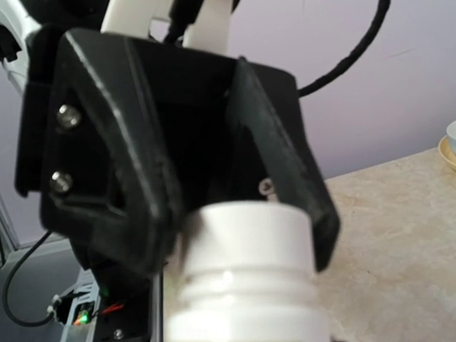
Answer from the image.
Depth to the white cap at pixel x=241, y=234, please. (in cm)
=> 8.0
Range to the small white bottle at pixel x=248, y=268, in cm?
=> 7.6
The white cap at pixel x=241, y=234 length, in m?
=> 0.026
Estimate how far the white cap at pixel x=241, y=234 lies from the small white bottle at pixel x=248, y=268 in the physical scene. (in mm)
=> 7
